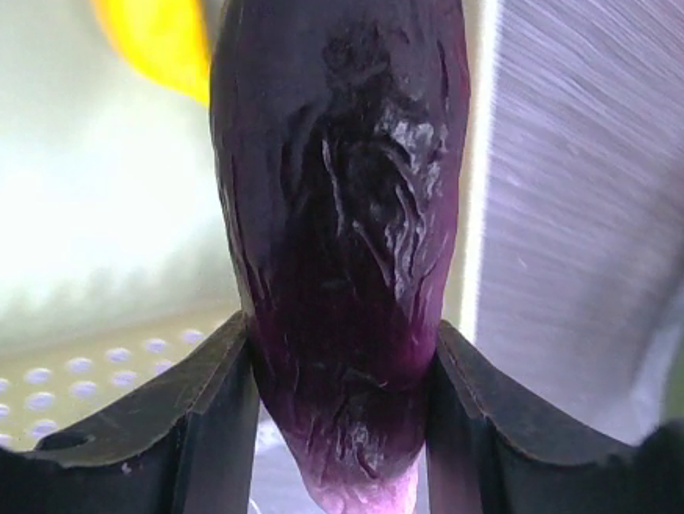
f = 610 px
1. What's the 3D distance the spot at pixel (274,2) to the spot at pixel (378,245)? No need to be exact.
Roughly 4 centimeters
2. What's the 3D distance the spot at pixel (468,431) to the spot at pixel (146,71)? No need to be exact.
Roughly 17 centimeters
3. What's the 3D distance the spot at pixel (248,85) to the spot at pixel (345,301)? No need to be exact.
Roughly 4 centimeters
4. How much distance separates the camera from the spot at pixel (345,301)? No need to be exact.
Roughly 10 centimeters
5. ok so the spot at pixel (248,85) and the spot at pixel (612,171), which one is further away from the camera in this shot
The spot at pixel (612,171)
6. which is nearer, the spot at pixel (274,2) or the spot at pixel (146,71)
The spot at pixel (274,2)
